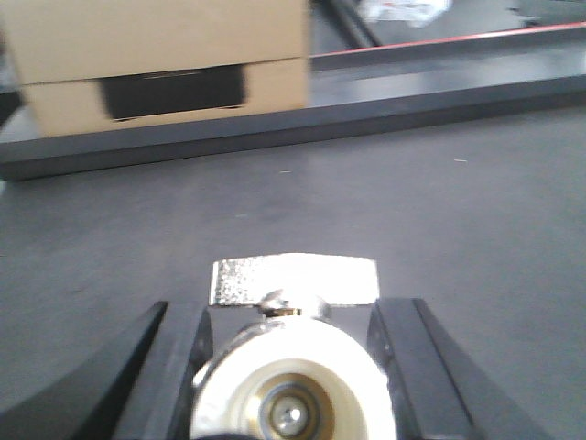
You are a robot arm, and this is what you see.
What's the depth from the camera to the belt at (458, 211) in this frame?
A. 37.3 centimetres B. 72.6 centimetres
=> B
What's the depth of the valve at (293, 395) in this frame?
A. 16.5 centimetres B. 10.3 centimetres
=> B
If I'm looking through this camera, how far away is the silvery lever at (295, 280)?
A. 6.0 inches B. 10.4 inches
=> A
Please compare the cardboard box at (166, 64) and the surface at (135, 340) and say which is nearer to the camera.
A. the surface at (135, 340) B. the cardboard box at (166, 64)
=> A
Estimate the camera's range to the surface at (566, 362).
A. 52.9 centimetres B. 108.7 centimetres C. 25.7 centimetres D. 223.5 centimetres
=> A
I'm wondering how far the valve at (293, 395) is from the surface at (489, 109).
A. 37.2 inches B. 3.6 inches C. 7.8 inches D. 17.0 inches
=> A
